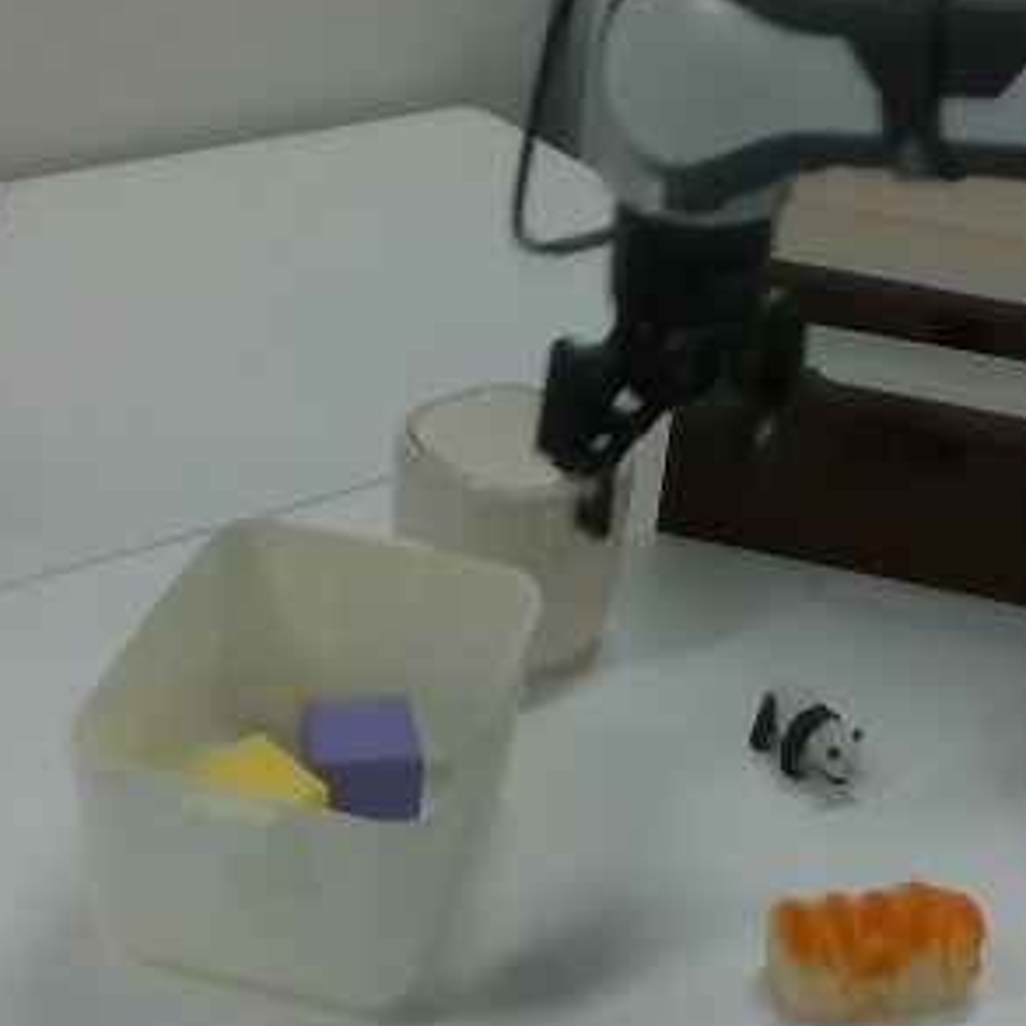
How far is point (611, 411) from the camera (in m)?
1.002
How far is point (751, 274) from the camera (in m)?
0.958
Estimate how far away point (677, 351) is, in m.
0.992
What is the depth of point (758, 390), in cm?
103.2
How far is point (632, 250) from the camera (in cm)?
95.8
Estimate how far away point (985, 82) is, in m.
0.700
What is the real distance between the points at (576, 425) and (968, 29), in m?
0.318
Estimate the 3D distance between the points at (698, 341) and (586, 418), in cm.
6.9
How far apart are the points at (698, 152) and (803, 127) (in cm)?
4.6
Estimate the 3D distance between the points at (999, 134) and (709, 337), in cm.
30.5
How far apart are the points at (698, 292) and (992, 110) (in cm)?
26.3
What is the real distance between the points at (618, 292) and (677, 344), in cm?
3.8
